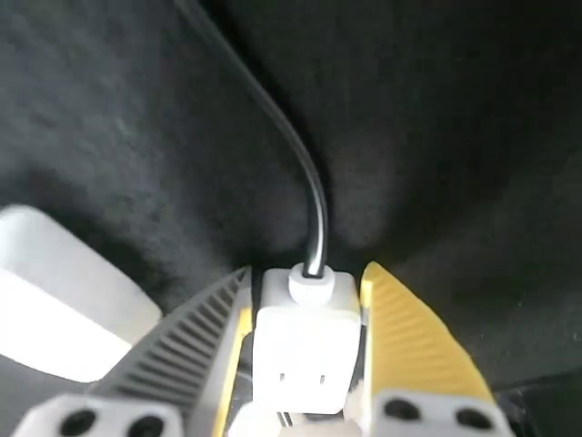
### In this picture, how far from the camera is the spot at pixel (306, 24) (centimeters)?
The z-distance from the camera to the spot at pixel (306, 24) is 7.0 cm.

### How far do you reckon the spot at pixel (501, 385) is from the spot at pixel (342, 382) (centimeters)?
The spot at pixel (501, 385) and the spot at pixel (342, 382) sit about 12.1 cm from each other.

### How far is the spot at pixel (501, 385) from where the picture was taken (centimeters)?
In this image, the depth of the spot at pixel (501, 385) is roughly 19.5 cm.

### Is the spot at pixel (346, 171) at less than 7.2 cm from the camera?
no

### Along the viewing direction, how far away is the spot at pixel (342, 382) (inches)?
The spot at pixel (342, 382) appears at a camera distance of 4.6 in.

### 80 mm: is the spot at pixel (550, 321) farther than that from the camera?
yes

